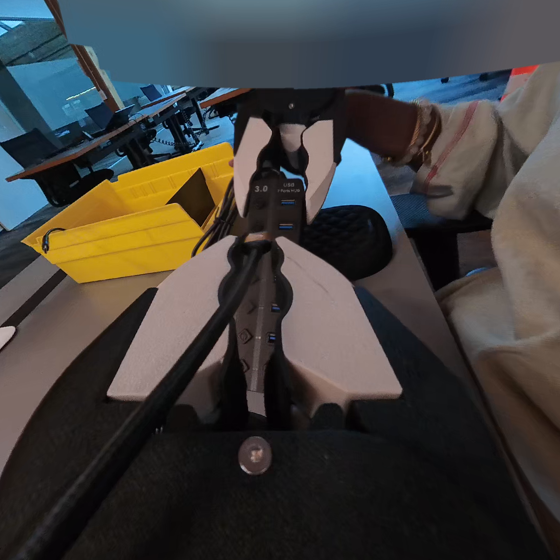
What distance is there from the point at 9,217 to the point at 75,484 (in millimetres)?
5670

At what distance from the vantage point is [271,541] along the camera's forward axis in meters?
0.043

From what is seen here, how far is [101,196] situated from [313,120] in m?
0.453

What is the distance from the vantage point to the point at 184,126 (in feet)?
13.757

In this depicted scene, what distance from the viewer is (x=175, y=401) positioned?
0.062 m

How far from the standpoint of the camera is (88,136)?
2.296 m

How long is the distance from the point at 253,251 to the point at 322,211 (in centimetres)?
25.3

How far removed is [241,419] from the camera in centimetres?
20.5

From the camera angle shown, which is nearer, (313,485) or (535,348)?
(313,485)

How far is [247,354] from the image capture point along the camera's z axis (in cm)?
20.9

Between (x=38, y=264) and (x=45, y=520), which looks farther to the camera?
(x=38, y=264)

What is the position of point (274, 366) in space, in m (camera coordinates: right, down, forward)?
(-0.005, 0.057, 0.196)

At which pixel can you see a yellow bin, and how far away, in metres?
[125,230], 0.341 metres

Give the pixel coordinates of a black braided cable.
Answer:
(176, 376)

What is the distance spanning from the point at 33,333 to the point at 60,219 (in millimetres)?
183

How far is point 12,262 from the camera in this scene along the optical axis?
110.49 inches

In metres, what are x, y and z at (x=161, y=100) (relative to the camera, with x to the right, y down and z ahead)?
(-1.702, -2.581, 3.742)

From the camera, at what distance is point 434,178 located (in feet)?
1.067

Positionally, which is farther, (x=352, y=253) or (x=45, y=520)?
(x=352, y=253)
